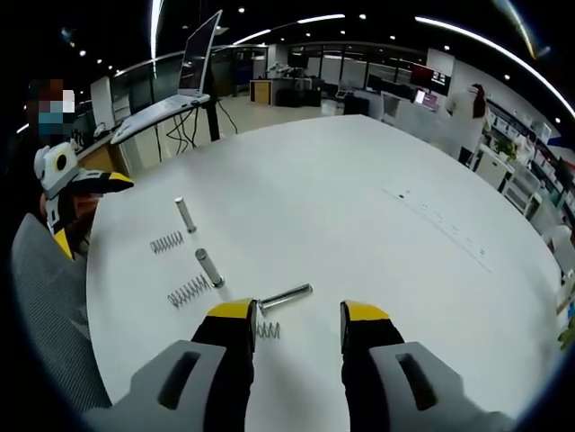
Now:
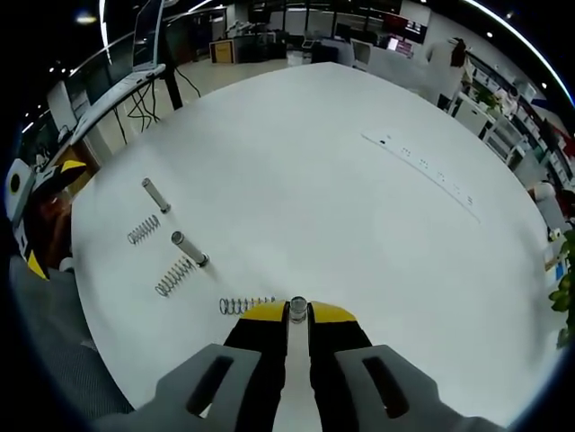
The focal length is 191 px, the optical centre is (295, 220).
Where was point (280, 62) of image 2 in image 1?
[314, 110]
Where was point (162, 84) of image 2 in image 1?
[203, 113]
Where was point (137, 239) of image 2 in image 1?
[158, 249]
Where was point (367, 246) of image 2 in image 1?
[375, 292]
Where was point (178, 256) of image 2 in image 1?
[196, 273]
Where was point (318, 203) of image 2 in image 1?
[335, 248]
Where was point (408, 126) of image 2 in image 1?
[428, 181]
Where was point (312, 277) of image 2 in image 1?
[319, 314]
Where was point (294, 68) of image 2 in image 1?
[326, 118]
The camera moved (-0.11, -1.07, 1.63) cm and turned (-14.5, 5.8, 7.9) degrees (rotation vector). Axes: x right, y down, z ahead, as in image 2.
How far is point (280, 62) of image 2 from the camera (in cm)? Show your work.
Same point in image 1: (314, 110)
Lens distortion: too large to triangulate
Depth ≈ 336.6 cm
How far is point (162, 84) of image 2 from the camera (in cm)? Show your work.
Same point in image 1: (203, 113)
Lens distortion: too large to triangulate
Depth ≈ 297.2 cm
